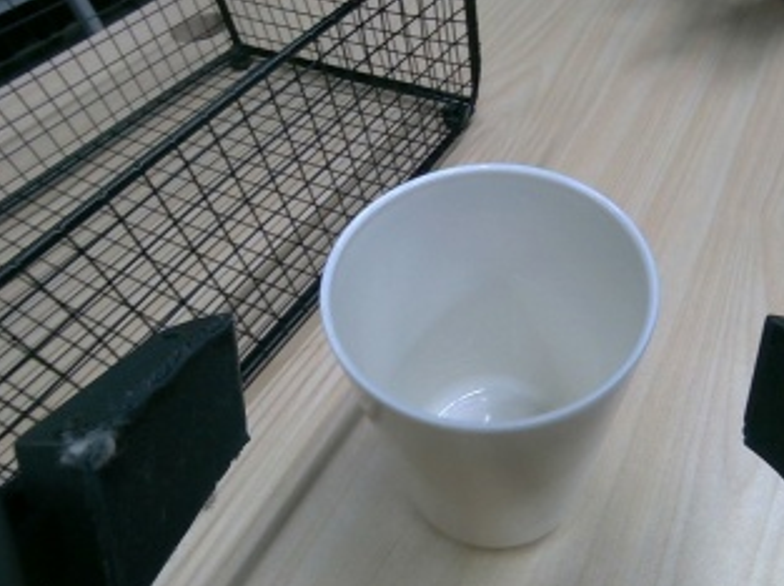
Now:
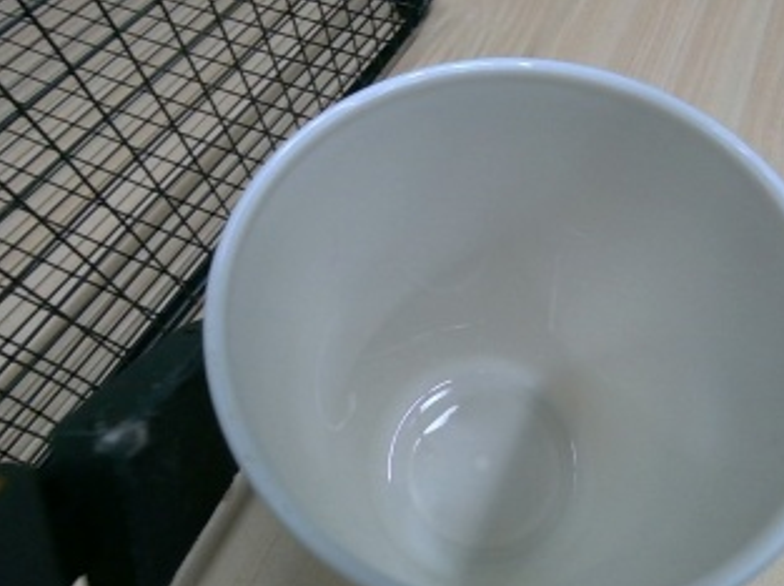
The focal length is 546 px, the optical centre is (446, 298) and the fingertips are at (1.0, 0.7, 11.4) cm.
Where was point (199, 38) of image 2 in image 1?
[306, 150]
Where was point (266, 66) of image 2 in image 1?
[345, 166]
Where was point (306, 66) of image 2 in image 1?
[374, 166]
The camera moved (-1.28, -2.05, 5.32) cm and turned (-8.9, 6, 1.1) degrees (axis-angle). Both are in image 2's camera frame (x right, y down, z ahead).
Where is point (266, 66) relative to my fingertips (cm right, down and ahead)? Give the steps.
Match in image 1: (345, 166)
Lens distortion: small
Without the rotation = (345, 166) rotated by (8.9, -6, -1.1) degrees = (274, 70)
Shift in x = 274 - 266 = 8 px, too small to triangulate
Depth ≈ 23.0 cm
Right of the camera = (x - centre x) * depth / focal length = (266 - 446) * 23.0 / 546 = -7.6 cm
Down from the camera = (y - centre y) * depth / focal length = (66 - 298) * 23.0 / 546 = -9.8 cm
From the fingertips = (right, down, depth) - fingertips = (-7.6, -9.8, 23.0) - (1.0, 0.7, 11.4) = (-8.6, -10.5, 11.6) cm
Between the fingers? no
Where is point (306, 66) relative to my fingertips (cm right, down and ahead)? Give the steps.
Match in image 1: (374, 166)
Lens distortion: small
Without the rotation = (374, 166) rotated by (8.9, -6, -1.1) degrees = (306, 70)
Shift in y = 70 - 66 = 4 px, too small to triangulate
Depth ≈ 22.2 cm
Right of the camera = (x - centre x) * depth / focal length = (306 - 446) * 22.2 / 546 = -5.7 cm
Down from the camera = (y - centre y) * depth / focal length = (66 - 298) * 22.2 / 546 = -9.4 cm
From the fingertips = (right, down, depth) - fingertips = (-5.7, -9.4, 22.2) - (1.0, 0.7, 11.4) = (-6.7, -10.1, 10.8) cm
Between the fingers? no
